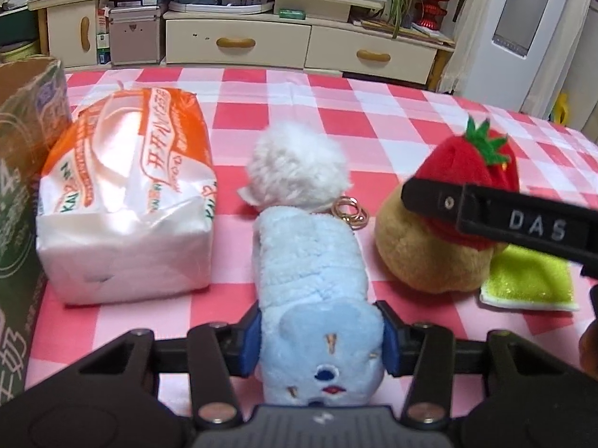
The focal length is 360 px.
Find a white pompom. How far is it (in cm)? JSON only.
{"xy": [297, 164], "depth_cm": 19.7}
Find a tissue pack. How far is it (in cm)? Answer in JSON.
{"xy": [128, 193], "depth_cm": 13.1}
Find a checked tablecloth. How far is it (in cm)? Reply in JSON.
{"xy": [420, 122], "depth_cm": 36.4}
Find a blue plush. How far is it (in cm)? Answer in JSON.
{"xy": [313, 297], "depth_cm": 12.1}
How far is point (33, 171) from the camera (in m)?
0.133
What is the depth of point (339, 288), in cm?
12.4
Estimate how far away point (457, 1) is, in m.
1.235
